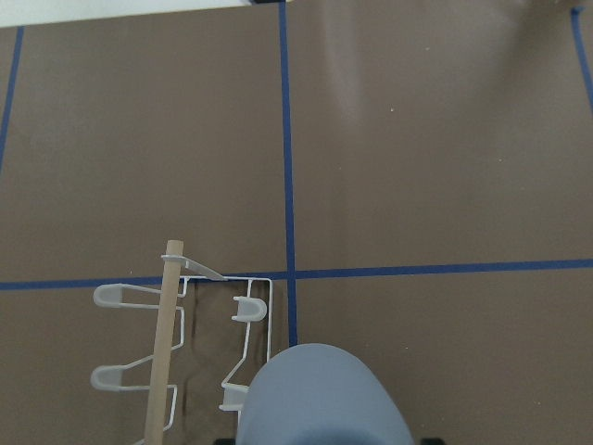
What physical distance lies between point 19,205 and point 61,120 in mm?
131

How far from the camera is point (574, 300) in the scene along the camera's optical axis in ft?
1.619

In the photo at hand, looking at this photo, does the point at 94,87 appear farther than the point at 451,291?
Yes

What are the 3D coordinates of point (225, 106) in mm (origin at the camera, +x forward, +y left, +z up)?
(588, 97, 161)

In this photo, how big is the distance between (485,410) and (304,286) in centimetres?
24.3

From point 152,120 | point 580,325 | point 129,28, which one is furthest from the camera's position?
point 129,28

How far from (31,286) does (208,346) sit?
0.805 ft

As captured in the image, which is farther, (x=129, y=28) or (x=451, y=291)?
(x=129, y=28)

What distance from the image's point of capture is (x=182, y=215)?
556mm

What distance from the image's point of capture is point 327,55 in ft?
1.948

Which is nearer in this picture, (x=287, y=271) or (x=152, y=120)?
(x=287, y=271)

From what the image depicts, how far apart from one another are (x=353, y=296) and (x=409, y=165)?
181 mm

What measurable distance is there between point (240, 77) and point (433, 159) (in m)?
0.284

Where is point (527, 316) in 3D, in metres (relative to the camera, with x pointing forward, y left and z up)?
(0.493, -0.266, -0.106)

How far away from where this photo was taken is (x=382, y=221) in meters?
0.534

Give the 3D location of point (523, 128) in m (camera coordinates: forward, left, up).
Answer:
(0.547, -0.288, 0.122)

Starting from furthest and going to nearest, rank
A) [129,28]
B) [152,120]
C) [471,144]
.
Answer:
[129,28], [152,120], [471,144]

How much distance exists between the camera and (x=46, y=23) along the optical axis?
64.4 cm

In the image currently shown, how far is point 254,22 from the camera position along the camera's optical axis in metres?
0.615

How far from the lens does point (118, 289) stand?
0.378 meters

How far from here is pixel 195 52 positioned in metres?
0.611

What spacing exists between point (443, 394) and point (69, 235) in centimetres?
50.0

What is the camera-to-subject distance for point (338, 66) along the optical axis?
23.17 inches
